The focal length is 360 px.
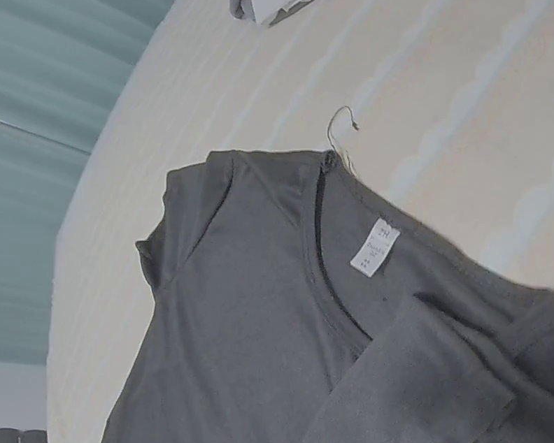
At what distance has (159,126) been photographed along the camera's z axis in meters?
0.695

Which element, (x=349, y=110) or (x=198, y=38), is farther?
(x=198, y=38)

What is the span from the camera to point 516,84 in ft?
0.598

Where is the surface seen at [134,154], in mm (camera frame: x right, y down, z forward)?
(-308, -153, 779)

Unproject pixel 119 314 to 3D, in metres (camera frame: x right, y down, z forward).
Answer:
(-0.252, 0.139, 0.540)

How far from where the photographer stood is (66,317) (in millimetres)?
916

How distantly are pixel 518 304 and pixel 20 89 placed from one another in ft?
5.772

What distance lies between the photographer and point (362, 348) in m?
0.190

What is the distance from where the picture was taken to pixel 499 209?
0.168 metres

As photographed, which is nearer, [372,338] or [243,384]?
[372,338]

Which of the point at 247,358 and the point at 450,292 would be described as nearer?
the point at 450,292

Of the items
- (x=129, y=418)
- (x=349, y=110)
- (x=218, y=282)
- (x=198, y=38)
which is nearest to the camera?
(x=349, y=110)

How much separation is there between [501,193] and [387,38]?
0.572 ft

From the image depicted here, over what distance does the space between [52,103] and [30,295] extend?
3.804ft

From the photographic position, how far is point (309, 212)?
0.262 metres

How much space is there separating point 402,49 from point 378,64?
0.022 m

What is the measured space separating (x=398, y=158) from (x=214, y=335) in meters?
0.210

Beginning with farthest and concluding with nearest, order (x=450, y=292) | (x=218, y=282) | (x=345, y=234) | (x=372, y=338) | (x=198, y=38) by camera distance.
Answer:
(x=198, y=38)
(x=218, y=282)
(x=345, y=234)
(x=372, y=338)
(x=450, y=292)

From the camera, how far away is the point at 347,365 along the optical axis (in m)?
0.195

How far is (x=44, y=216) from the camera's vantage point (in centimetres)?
166.0

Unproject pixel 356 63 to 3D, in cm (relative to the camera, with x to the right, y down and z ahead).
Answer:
(6.4, -13.5, 29.6)

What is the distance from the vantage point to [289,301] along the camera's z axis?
9.93 inches

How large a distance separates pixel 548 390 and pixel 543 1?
231mm
